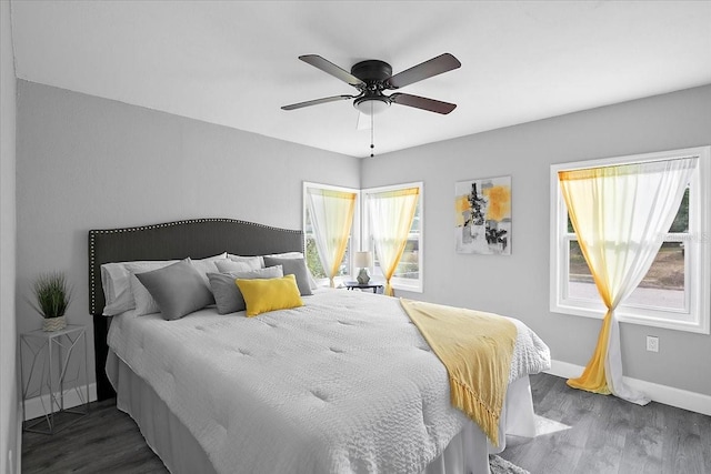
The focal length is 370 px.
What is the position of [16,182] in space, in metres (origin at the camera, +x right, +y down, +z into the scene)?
(-2.36, -0.38, 2.57)

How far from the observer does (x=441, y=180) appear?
4.53 meters

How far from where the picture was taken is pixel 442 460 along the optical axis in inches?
68.3

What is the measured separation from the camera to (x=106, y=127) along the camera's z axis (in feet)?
10.1

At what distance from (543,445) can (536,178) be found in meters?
2.46

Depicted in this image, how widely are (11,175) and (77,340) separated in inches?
54.4

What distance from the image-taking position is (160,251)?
130 inches

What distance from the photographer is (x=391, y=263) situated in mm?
5129

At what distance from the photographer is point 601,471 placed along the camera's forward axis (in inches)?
83.4

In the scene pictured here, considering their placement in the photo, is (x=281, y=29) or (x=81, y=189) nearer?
(x=281, y=29)

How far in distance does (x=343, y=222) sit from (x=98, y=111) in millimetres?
3066

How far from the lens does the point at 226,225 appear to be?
12.5 feet

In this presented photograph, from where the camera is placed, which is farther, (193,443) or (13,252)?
(13,252)

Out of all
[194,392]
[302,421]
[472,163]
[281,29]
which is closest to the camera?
[302,421]

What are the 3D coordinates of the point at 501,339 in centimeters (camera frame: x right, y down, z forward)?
(87, 61, 221)

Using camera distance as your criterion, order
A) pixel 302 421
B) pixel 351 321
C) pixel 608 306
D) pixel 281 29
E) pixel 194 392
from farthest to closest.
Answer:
1. pixel 608 306
2. pixel 351 321
3. pixel 281 29
4. pixel 194 392
5. pixel 302 421

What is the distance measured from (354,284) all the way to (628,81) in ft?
11.0

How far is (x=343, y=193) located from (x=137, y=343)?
11.0 feet

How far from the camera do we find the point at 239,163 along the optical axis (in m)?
4.00

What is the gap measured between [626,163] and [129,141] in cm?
430

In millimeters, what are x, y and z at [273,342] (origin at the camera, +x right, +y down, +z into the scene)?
(-456, 589, 2064)

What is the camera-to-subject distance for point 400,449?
54.4 inches

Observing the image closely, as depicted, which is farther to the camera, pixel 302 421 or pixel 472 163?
pixel 472 163
